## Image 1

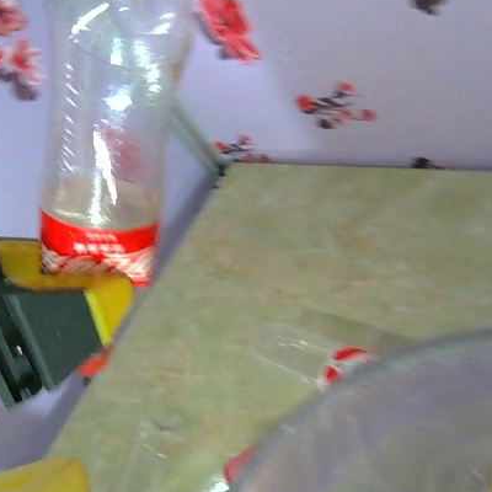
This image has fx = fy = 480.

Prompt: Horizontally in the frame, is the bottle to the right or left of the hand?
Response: left

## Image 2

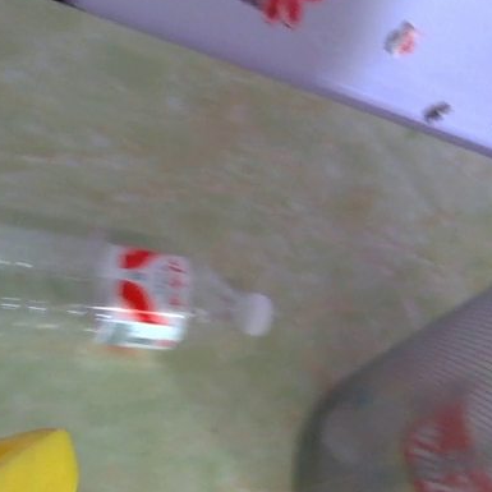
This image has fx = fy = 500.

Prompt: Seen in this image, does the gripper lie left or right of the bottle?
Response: right

